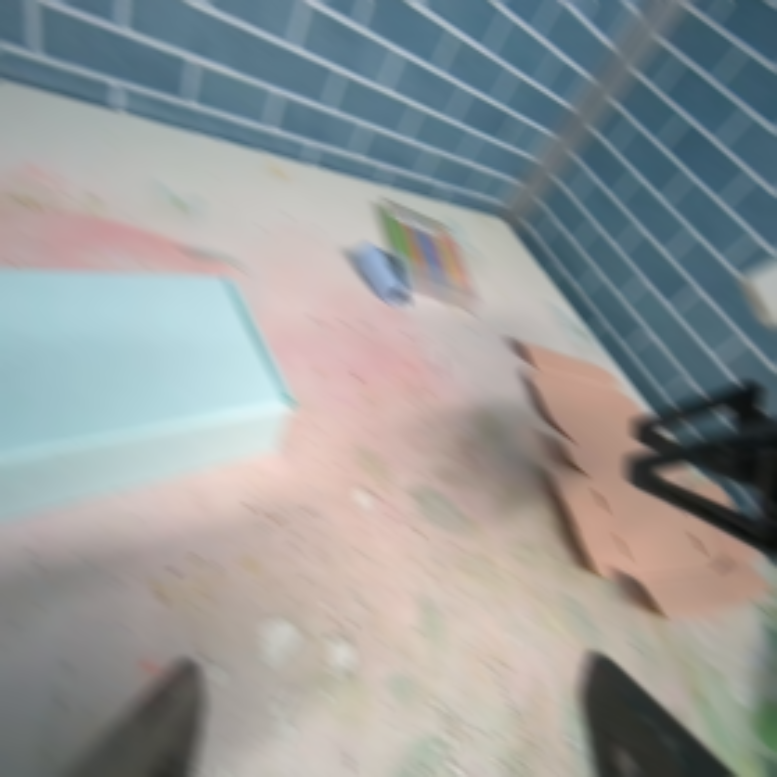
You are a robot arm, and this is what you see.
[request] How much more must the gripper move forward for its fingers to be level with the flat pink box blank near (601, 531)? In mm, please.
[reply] The approach-axis offset between the TCP and the flat pink box blank near (601, 531) is 268 mm.
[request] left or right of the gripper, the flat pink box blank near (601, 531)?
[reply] In this image, the flat pink box blank near (601, 531) sits on the gripper's right.
